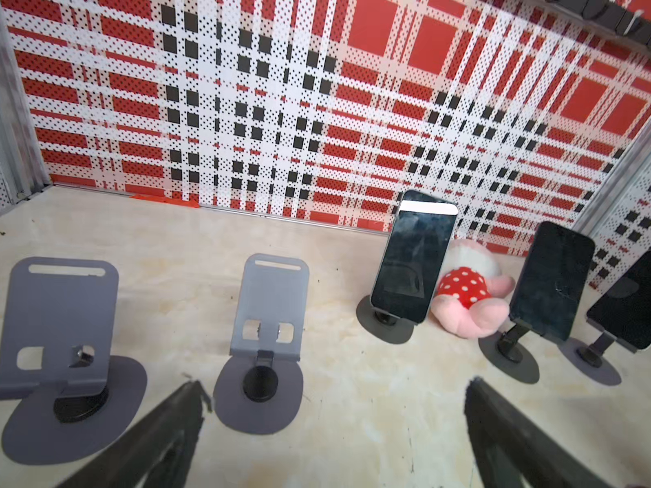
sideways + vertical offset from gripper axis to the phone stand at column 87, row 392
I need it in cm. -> 16.6 left / 8.2 down
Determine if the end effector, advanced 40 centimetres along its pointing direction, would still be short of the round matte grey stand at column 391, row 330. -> No
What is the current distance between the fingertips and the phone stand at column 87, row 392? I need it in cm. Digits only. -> 19.6
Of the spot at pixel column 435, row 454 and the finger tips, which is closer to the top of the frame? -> The finger tips
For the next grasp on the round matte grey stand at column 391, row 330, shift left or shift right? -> right
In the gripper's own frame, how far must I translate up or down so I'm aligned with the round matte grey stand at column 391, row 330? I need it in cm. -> 18.4 down
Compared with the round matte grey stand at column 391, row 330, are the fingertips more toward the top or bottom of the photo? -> Bottom
